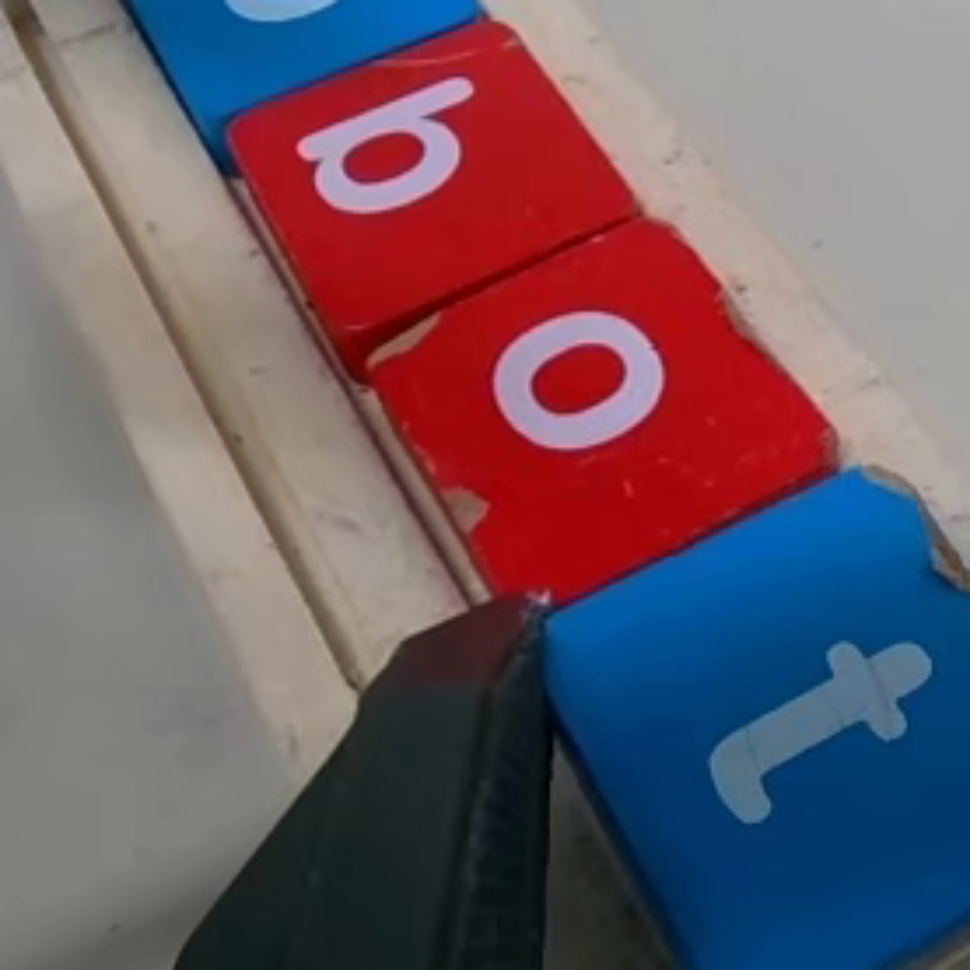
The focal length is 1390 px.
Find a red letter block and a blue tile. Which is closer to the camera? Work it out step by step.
Red letter block: pixel (590, 411), depth ≈ 11.6 cm
Blue tile: pixel (828, 754), depth ≈ 8.9 cm
Comparison: 8.9 < 11.6
Answer: blue tile
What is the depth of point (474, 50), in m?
0.14
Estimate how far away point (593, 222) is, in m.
0.13
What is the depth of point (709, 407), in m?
0.12
